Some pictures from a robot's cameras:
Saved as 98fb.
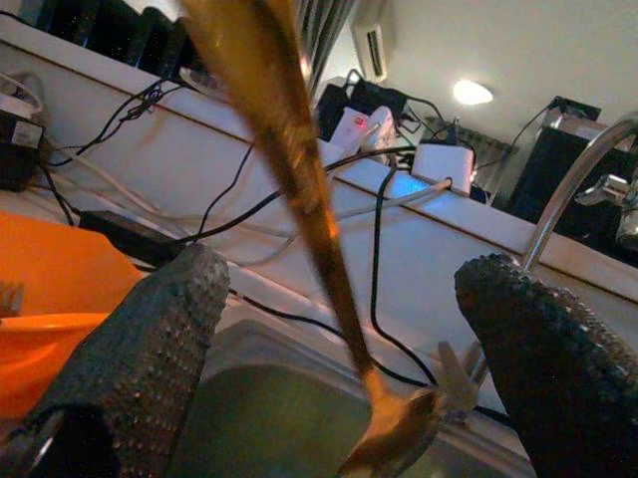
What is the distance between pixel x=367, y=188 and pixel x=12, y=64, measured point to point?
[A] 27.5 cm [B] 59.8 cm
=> B
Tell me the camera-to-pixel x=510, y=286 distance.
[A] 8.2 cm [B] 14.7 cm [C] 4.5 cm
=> A
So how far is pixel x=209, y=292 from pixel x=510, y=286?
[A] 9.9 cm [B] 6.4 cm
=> B
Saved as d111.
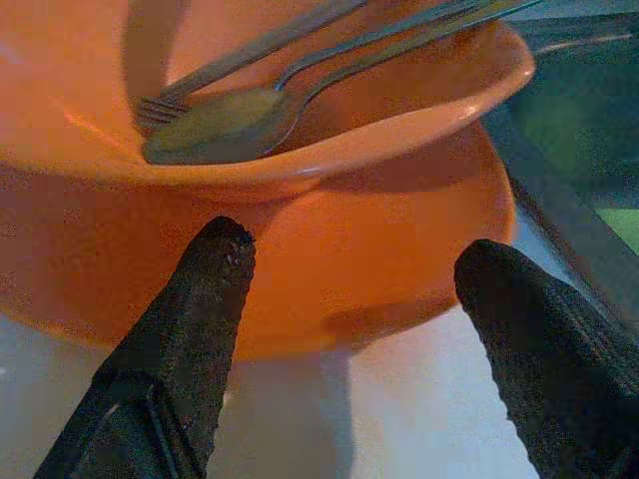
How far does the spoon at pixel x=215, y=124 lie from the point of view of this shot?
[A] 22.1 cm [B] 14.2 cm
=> B
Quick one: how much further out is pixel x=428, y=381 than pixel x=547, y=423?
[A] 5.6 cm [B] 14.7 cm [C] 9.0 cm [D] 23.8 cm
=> A
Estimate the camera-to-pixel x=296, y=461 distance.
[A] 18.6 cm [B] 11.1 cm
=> B
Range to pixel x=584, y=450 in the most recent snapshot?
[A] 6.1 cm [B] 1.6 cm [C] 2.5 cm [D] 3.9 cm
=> A
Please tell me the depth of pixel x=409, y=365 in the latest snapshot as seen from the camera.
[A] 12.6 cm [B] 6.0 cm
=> A
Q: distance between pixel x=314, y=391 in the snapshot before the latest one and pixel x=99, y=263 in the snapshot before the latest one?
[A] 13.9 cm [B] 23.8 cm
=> B
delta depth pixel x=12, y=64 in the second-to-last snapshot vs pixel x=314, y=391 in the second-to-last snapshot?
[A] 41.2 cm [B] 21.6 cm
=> B
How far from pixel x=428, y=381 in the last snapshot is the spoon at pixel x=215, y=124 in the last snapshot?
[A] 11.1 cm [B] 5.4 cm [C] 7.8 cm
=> A
